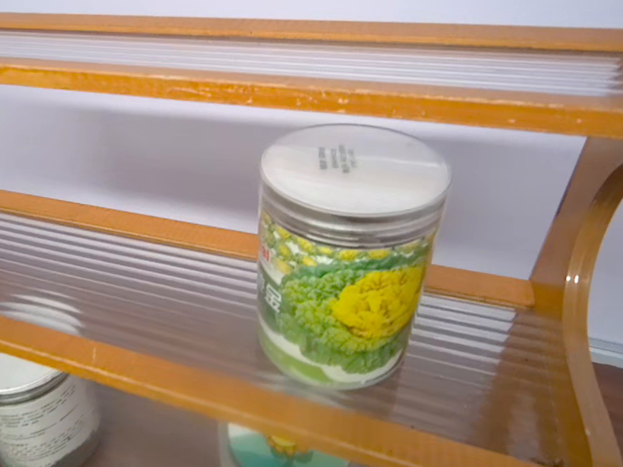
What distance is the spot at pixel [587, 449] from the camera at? approx. 23.2 cm
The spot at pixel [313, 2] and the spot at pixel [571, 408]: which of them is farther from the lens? the spot at pixel [313, 2]
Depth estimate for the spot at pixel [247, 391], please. approx. 23.7 cm
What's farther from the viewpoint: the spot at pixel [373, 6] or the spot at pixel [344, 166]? the spot at pixel [373, 6]
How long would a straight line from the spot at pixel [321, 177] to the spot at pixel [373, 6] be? approx. 25.5 cm
